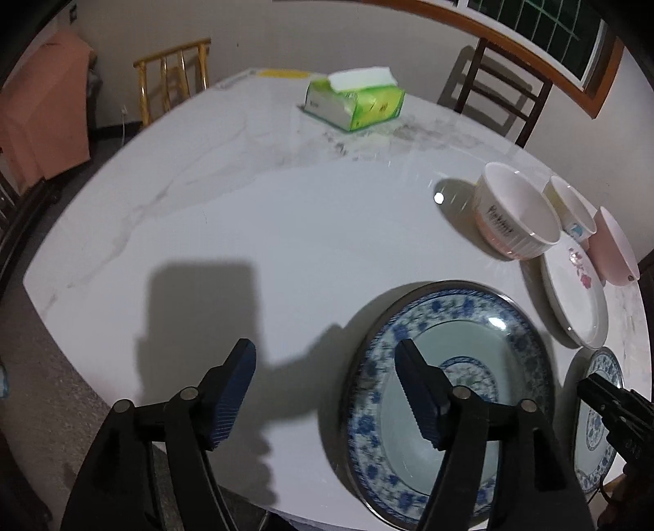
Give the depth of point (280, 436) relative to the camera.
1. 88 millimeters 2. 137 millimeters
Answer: 2. 137 millimeters
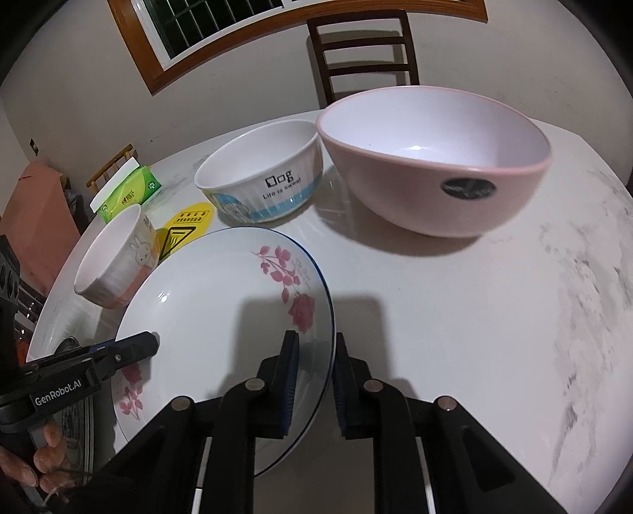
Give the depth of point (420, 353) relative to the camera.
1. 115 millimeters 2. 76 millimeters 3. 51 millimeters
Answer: 1. 115 millimeters
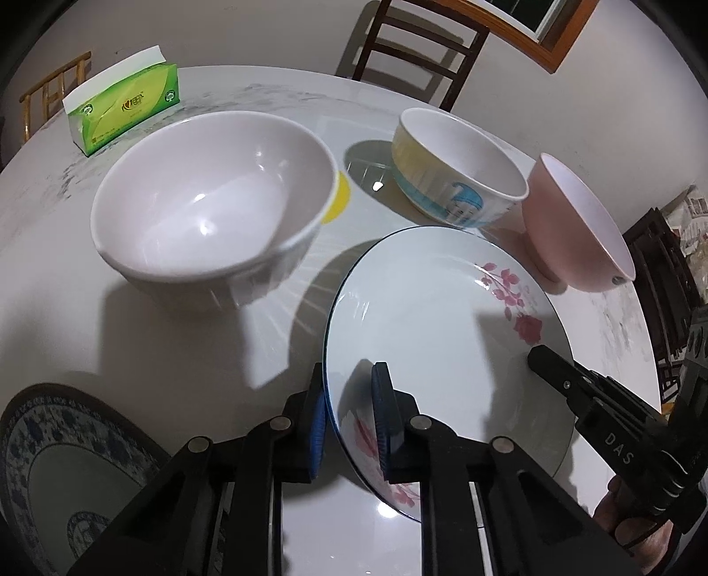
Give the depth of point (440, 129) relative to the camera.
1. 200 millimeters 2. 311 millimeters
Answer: 1. 200 millimeters
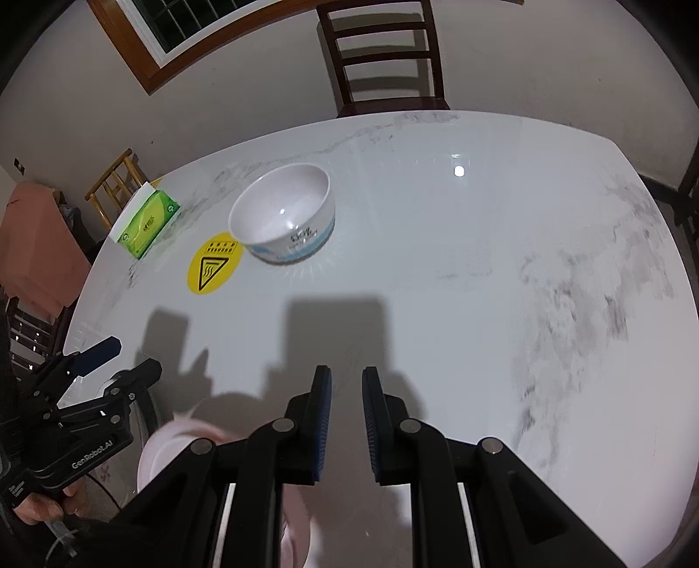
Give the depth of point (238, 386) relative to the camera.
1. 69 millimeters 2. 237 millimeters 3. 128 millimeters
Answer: 2. 237 millimeters
